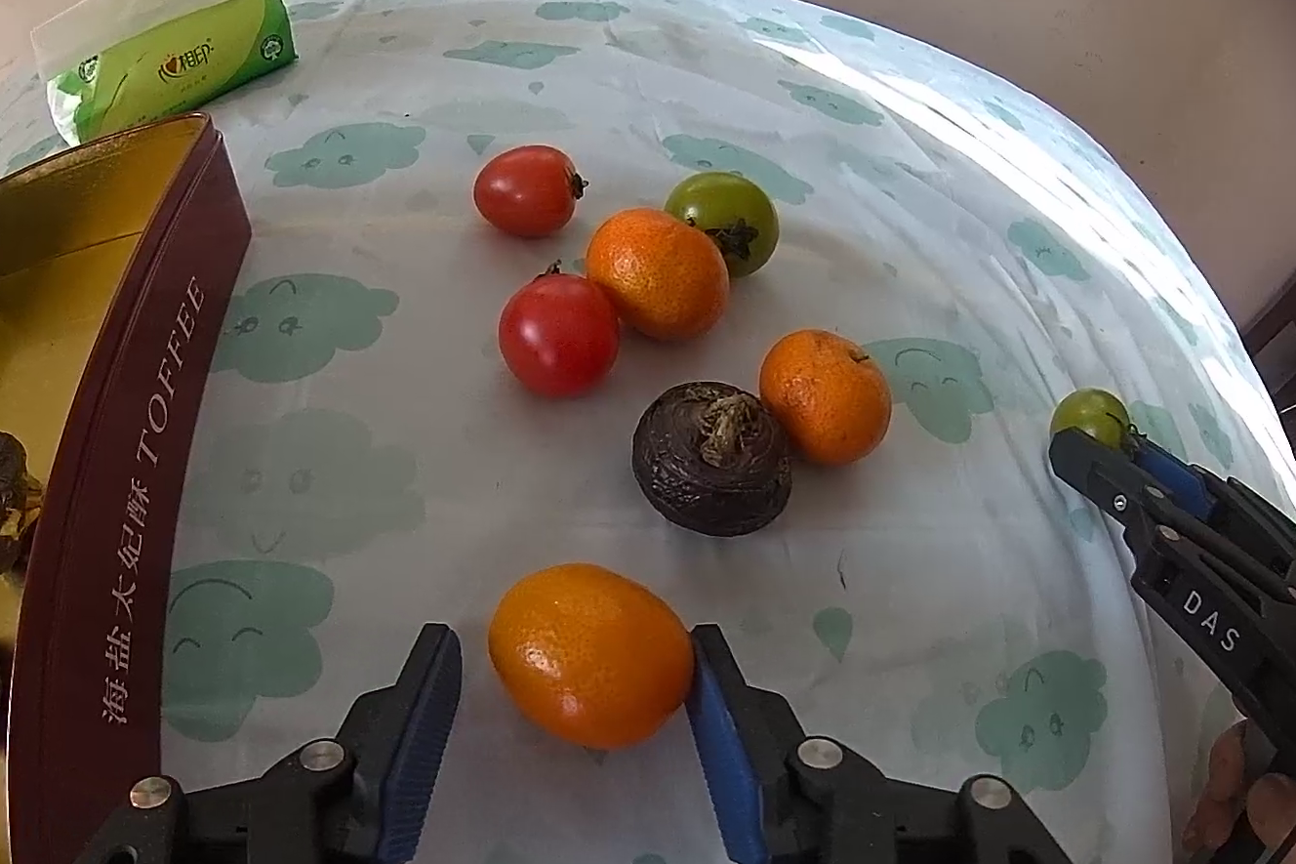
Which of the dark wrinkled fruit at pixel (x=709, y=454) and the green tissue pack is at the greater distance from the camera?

The green tissue pack.

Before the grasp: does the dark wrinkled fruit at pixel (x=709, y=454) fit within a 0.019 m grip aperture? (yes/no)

No.

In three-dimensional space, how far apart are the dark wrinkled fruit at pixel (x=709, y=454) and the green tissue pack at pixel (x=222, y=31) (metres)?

Around 0.317 m.

